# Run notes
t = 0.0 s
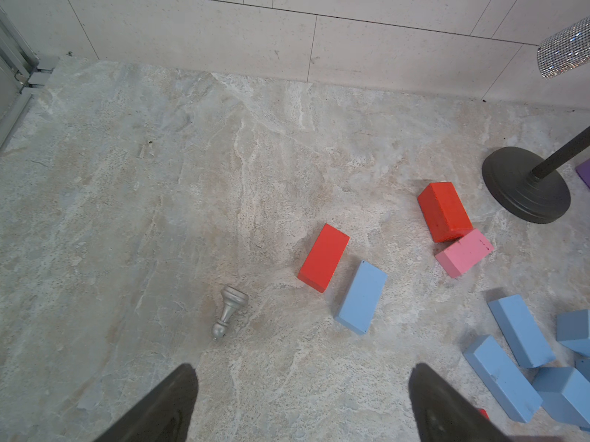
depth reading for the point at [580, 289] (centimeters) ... 26.0
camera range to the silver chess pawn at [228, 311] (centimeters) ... 20.3
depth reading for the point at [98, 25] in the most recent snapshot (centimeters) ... 33.8
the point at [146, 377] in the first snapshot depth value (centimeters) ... 18.9
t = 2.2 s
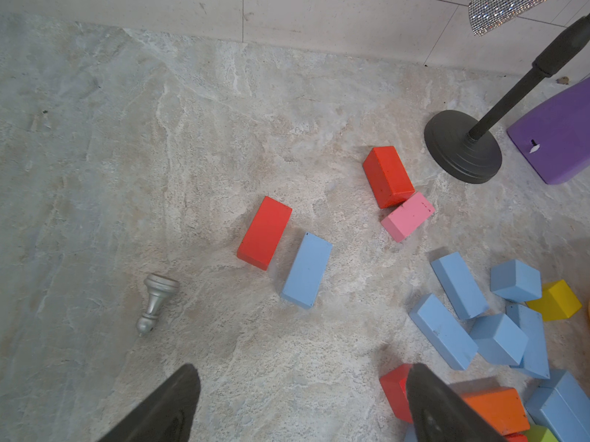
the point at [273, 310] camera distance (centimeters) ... 20.6
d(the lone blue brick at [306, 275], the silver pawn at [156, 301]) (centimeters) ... 11.4
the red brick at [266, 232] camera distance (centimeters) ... 21.9
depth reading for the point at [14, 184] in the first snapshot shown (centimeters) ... 25.5
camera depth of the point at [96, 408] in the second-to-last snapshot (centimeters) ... 17.8
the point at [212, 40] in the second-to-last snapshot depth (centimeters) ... 35.7
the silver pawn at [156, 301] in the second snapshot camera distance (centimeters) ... 18.2
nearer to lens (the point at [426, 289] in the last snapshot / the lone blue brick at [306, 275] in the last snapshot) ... lone blue brick at [306, 275] in the last snapshot
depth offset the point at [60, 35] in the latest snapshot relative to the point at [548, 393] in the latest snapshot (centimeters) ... 8.3
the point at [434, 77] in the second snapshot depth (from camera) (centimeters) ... 40.1
